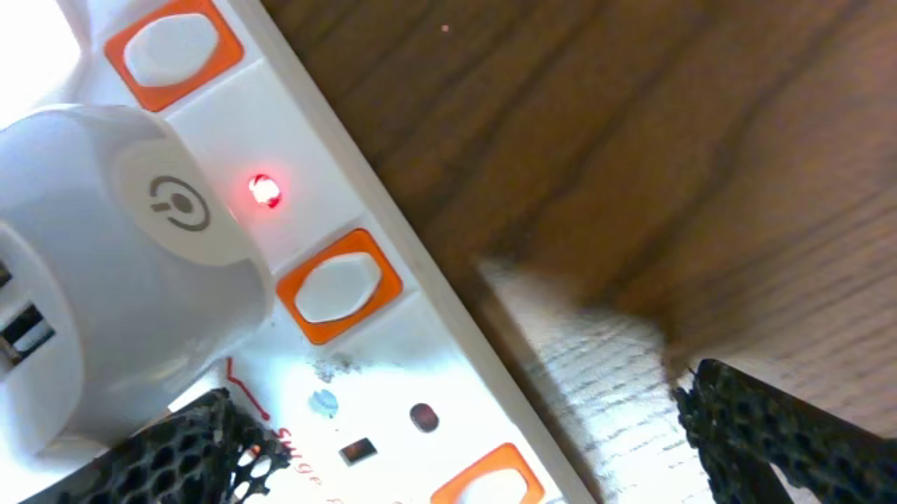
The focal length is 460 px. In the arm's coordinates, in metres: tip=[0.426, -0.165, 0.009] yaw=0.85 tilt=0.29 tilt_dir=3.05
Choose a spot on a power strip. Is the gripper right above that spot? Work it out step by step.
Power strip: at (369, 373)
Spot straight below the gripper: (443, 416)
Gap right in the picture ≈ -0.014 m
Gap up in the picture ≈ 0.010 m
Picture right, in the arm's axes = (cos(yaw), sin(yaw)) = (cos(0.85), sin(0.85)) = (0.660, 0.751)
Picture up, in the arm's axes = (-sin(yaw), cos(yaw)) = (-0.751, 0.660)
Move = gap right × picture right + gap up × picture up = -0.014 × (0.660, 0.751) + 0.010 × (-0.751, 0.660) = (-0.017, -0.004) m
Goal = tip + move = (0.426, -0.165) + (-0.017, -0.004) = (0.409, -0.169) m
Length of the move = √((-0.017)² + (-0.004)²) = 0.017 m
Lined up (within 0.02 m)? 0.017 < 0.02, so yes
